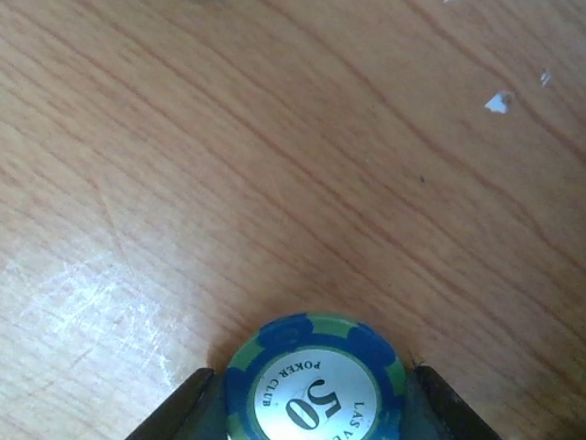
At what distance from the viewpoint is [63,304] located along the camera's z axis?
94 millimetres

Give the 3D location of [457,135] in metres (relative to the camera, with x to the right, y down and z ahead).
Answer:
(0.031, -0.016, 0.084)

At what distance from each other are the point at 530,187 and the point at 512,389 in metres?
0.044

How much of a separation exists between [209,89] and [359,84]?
0.027m

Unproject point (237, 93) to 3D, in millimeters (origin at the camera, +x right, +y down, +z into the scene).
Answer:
(-10, -23, 84)

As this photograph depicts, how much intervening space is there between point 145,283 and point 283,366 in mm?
32

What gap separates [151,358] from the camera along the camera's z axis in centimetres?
9.6

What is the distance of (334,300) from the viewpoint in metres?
0.092

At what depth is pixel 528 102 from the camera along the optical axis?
82 mm

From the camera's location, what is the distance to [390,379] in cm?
8.7

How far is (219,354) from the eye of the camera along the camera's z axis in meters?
0.095

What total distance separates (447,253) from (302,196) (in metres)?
0.031

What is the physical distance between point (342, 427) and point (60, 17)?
9.3cm

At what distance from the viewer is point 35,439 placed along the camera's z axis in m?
0.102

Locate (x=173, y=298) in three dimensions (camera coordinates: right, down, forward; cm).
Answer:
(-2.4, 1.6, 9.3)

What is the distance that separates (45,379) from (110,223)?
0.039 meters

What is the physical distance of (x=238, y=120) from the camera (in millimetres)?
85

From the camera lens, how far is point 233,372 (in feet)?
0.292
